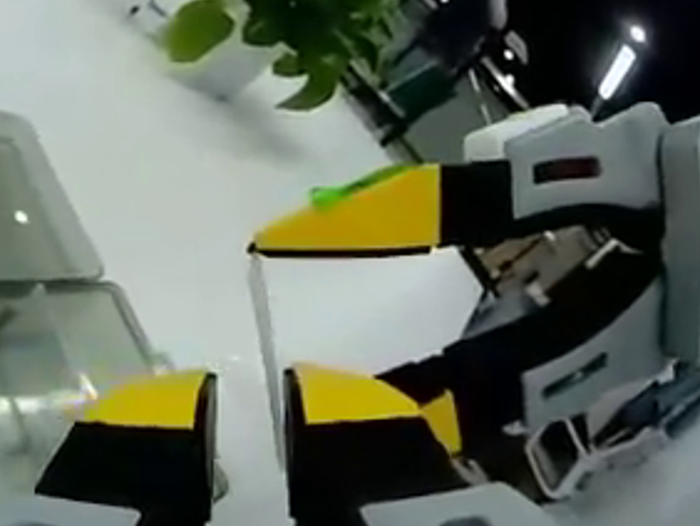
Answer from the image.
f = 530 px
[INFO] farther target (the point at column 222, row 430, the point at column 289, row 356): The point at column 289, row 356.
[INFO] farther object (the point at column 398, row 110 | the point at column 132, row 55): The point at column 398, row 110.
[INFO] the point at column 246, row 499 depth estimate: 288 mm.
